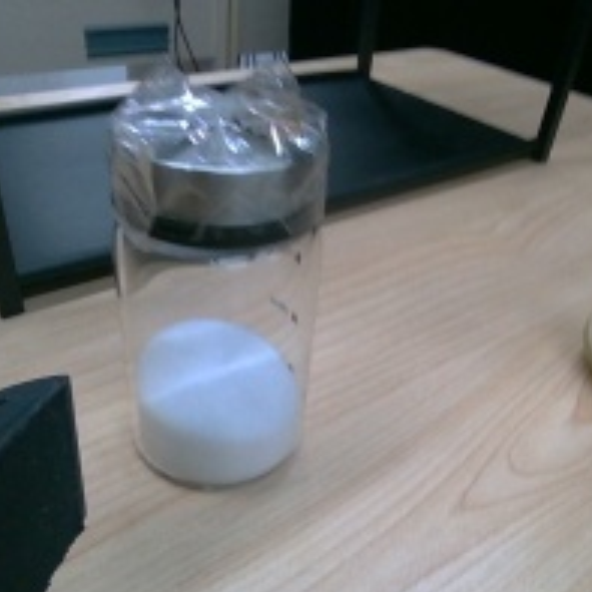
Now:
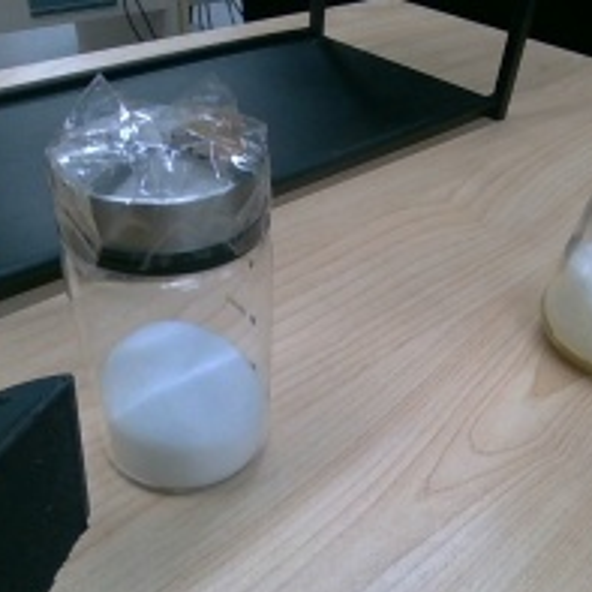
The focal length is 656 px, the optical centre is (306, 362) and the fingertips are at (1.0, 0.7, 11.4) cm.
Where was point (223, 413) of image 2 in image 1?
[258, 409]
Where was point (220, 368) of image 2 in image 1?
[258, 365]
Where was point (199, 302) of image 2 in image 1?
[245, 289]
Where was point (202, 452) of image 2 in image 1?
[234, 447]
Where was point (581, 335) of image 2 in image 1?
out of view
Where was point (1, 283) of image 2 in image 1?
[44, 276]
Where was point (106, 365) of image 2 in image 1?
[145, 347]
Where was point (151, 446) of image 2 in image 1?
[183, 437]
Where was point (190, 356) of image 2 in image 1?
[229, 350]
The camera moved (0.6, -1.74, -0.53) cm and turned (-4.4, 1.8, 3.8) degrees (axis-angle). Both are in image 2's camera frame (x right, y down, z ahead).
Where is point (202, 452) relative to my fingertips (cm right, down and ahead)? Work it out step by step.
Match in image 1: (234, 447)
Lens distortion: small
Corrected for the turn = (234, 447) rotated by (4.4, -1.8, -3.8) degrees = (218, 402)
Disparity in y = 402 - 452 = -50 px
Pixels from centre = 402 - 362 = 40 px
Depth = (focal length * move down - pixels from centre * move ahead) / disparity = (656 * (-1.74) - 40 * (-0.53)) / (-50) = (-1141.44 - (-21.2)) / (-50) = -1120.24 / (-50) = 22.4 cm
Right of the camera = (x - centre x) * depth / focal length = (202 - 306) * 22.4 / 656 = -3.6 cm
Down from the camera = (y - centre y) * depth / focal length = (452 - 362) * 22.4 / 656 = 3.1 cm
From the fingertips = (right, down, depth) - fingertips = (-3.6, 3.1, 22.4) - (1.0, 0.7, 11.4) = (-4.6, 2.4, 11.0) cm
Between the fingers? no
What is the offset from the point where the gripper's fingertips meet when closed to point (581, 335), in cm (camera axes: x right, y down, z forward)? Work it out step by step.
Match in image 1: out of view, so can't triangulate
Estimated depth ≈ 28.0 cm
Right of the camera = (x - centre x) * depth / focal length = (581 - 306) * 28.0 / 656 = 11.7 cm
Down from the camera = (y - centre y) * depth / focal length = (335 - 362) * 28.0 / 656 = -1.2 cm
From the fingertips = (right, down, depth) - fingertips = (11.7, -1.2, 28.0) - (1.0, 0.7, 11.4) = (10.7, -1.9, 16.6) cm
Between the fingers? no
